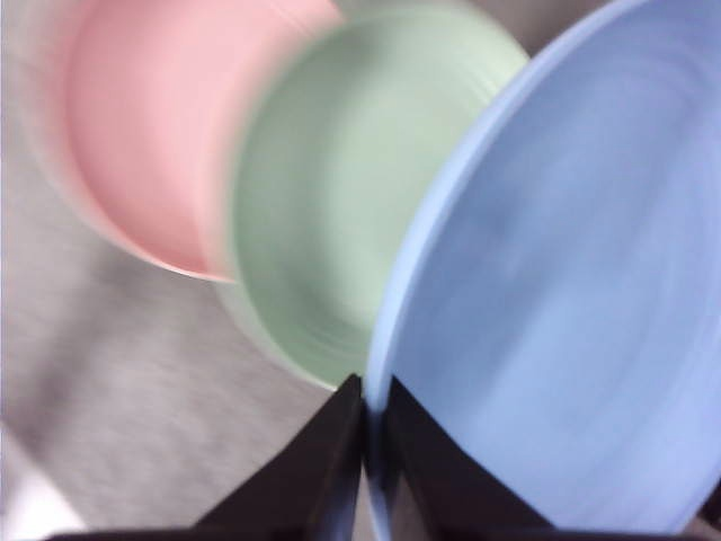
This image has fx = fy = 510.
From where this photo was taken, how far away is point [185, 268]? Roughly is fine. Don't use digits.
thirty-two centimetres
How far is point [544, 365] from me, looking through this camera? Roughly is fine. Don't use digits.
eighteen centimetres
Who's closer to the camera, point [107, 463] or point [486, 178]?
point [486, 178]
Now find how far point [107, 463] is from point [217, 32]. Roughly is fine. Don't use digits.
thirty-five centimetres
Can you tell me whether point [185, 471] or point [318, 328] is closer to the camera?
point [318, 328]
